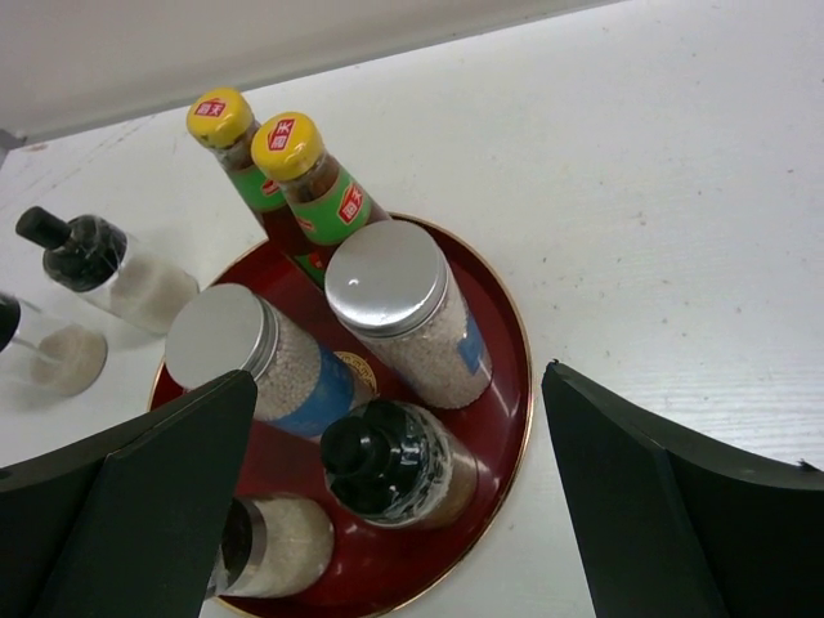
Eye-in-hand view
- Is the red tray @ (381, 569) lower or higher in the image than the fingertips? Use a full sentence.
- In the image, the red tray @ (381, 569) appears lower than the fingertips.
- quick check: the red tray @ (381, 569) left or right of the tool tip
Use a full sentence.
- The lateral correction needed for the red tray is to the left.
